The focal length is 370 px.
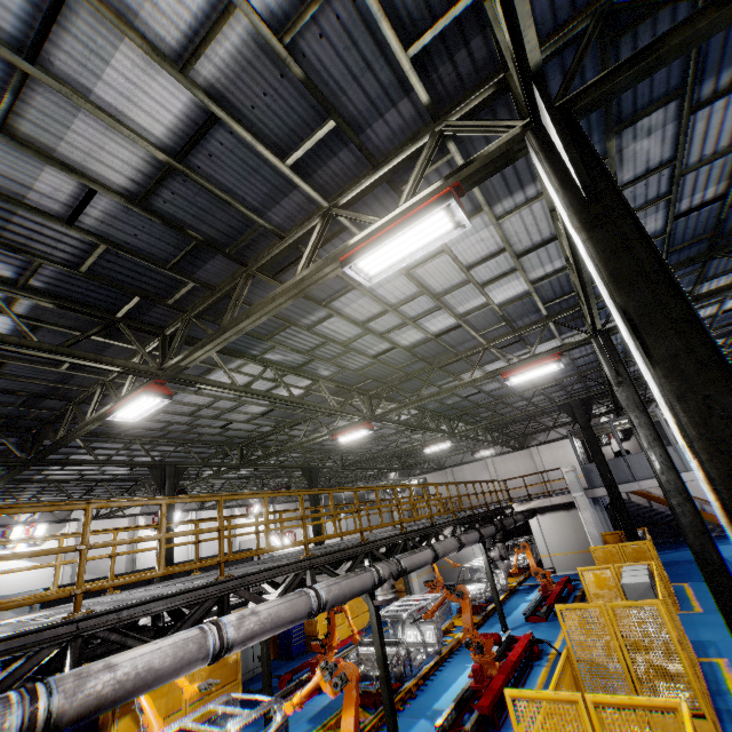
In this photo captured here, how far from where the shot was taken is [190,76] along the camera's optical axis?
12.7 feet

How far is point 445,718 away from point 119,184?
12.1m

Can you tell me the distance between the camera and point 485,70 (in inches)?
170

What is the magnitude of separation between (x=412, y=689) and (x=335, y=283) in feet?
37.5

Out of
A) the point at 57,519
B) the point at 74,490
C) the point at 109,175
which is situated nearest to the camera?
the point at 109,175

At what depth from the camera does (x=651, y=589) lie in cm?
860

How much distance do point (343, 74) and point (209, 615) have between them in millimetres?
9483

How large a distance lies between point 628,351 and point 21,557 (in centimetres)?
1879

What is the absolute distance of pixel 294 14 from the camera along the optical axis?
3.55 metres

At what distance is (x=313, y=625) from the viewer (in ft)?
52.9

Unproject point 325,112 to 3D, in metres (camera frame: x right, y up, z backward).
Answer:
(-0.49, 3.07, -4.43)

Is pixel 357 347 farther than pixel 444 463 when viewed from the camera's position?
No

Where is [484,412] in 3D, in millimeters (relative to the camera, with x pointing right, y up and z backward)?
(6681, -2614, -20656)

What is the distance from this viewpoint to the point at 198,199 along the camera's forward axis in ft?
17.1

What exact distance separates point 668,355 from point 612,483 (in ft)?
50.1

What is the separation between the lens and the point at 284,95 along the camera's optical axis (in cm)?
418

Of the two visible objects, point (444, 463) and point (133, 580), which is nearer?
point (133, 580)

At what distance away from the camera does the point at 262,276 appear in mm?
6230

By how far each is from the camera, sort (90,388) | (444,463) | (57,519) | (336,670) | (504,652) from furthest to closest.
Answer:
1. (444,463)
2. (57,519)
3. (504,652)
4. (90,388)
5. (336,670)

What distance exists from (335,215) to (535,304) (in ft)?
22.1

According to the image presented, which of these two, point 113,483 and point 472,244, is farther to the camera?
point 113,483

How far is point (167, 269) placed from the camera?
20.5 ft

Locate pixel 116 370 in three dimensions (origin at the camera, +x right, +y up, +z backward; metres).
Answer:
(-4.66, -0.07, -6.82)
